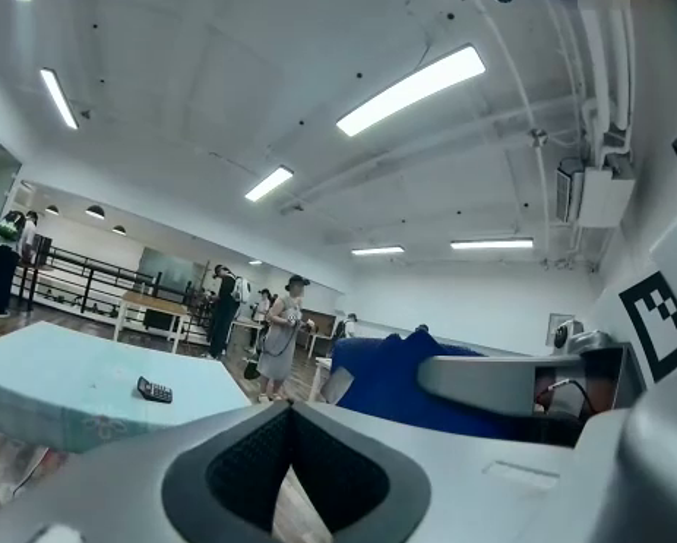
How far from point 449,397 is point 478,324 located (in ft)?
16.650

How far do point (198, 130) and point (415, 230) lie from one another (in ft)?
14.034

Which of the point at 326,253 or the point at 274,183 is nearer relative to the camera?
the point at 274,183

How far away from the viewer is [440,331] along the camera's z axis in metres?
4.652

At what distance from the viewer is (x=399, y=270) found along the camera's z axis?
5.721 m

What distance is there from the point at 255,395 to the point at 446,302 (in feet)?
13.973

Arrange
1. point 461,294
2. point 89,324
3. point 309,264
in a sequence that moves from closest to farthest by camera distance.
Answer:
point 89,324 → point 461,294 → point 309,264

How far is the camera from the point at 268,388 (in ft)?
7.465

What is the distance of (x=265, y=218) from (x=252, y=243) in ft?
2.175

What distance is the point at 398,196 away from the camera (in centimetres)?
362.0

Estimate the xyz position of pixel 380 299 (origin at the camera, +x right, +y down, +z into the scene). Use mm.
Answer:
(1110, 708, 5785)

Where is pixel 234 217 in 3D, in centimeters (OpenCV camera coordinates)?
(-211.1, -117.8, 423.5)

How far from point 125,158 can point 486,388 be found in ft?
16.616

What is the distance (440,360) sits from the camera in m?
0.133

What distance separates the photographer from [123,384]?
52.6 cm

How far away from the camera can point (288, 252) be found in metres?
5.192

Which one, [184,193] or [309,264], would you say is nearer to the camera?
[184,193]

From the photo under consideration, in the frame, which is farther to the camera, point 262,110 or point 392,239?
point 392,239

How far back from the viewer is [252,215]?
451.6 cm

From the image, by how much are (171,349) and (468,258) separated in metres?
5.950

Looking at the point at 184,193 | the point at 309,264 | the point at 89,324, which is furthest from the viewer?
the point at 309,264

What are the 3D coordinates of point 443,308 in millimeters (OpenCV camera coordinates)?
(2335, 759, 4779)

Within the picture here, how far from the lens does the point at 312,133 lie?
2.837 metres
